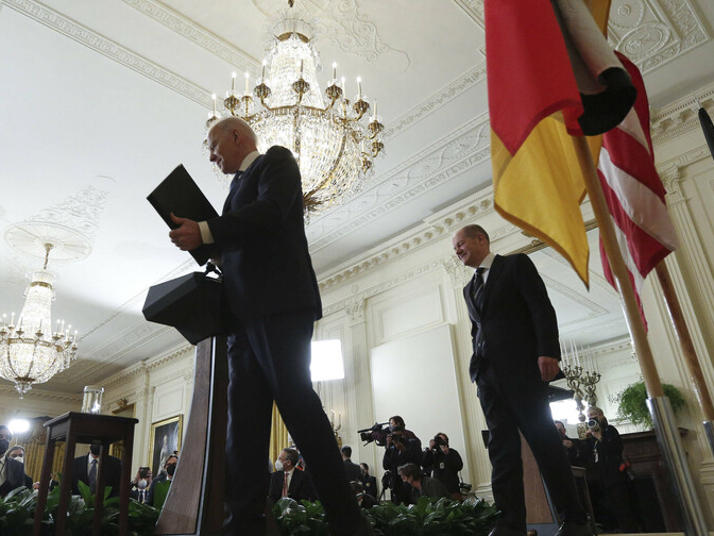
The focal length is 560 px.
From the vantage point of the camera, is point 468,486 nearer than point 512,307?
No

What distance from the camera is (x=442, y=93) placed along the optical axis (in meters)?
5.02

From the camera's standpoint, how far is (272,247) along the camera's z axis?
63.7 inches

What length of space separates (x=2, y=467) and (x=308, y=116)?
324cm

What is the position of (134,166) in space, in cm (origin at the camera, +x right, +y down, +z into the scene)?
(-227, -103, 557)

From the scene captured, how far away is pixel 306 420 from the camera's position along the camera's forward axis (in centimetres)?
145

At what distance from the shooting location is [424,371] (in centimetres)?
633

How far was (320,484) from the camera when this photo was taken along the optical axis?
1424mm

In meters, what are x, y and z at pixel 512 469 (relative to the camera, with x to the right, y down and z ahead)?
(0.57, 0.74, 2.11)

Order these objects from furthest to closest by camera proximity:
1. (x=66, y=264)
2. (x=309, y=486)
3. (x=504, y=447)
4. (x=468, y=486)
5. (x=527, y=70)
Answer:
(x=66, y=264) → (x=468, y=486) → (x=309, y=486) → (x=504, y=447) → (x=527, y=70)

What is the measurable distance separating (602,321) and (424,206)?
225cm

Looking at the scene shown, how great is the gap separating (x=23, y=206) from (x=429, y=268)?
4663mm

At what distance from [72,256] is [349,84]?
448 cm

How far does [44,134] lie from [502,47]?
505 cm

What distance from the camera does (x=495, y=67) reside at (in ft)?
3.98

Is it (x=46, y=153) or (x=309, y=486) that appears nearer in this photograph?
(x=309, y=486)

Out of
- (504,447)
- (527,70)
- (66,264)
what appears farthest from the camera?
(66,264)

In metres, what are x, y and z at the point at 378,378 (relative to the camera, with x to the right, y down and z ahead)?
(0.25, 1.33, 6.80)

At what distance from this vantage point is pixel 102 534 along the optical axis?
2263 millimetres

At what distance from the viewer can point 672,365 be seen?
467cm

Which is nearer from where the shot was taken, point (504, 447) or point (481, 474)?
point (504, 447)

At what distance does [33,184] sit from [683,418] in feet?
20.9

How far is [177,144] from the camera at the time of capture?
5.37 meters
